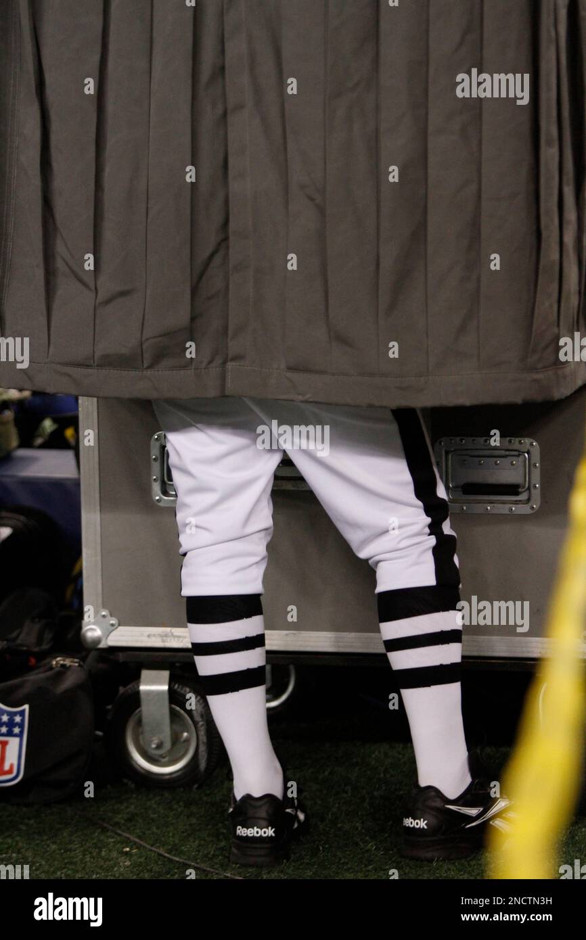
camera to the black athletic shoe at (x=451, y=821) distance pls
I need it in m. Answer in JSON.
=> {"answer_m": 2.59}
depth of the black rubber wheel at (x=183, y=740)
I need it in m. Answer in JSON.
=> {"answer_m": 3.03}
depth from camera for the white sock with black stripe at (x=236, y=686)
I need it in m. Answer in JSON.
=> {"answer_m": 2.61}
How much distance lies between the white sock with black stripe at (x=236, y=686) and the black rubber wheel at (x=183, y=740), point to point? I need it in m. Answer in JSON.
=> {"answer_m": 0.46}
